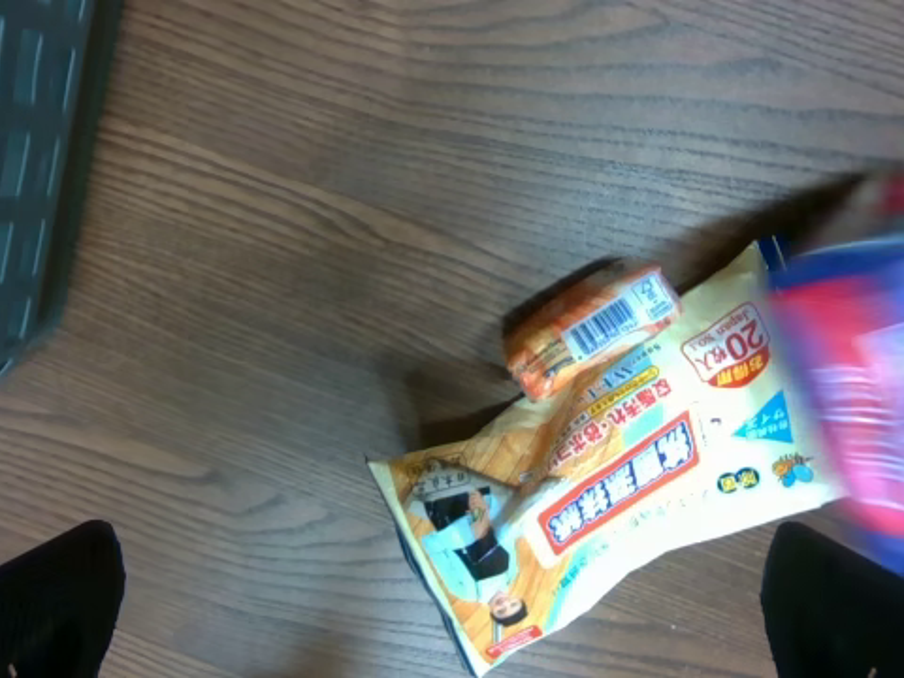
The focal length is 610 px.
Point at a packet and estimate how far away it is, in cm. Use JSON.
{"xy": [614, 471], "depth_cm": 27.4}
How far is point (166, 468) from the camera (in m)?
0.336
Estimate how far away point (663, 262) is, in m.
0.296
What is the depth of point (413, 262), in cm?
30.4
